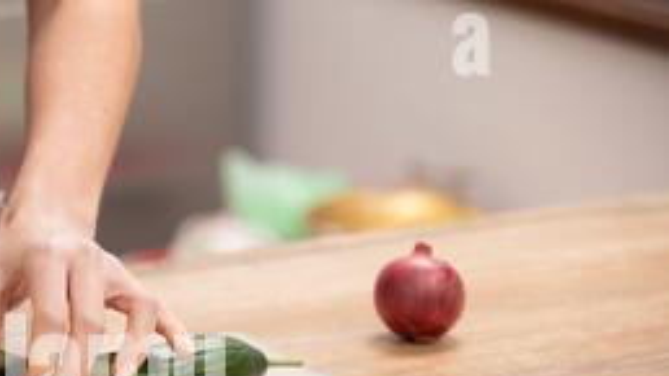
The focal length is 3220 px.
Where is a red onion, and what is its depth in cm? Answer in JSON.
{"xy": [418, 296], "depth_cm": 191.4}
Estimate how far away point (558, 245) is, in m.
2.14
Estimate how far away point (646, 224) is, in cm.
219.8
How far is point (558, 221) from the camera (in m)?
2.20
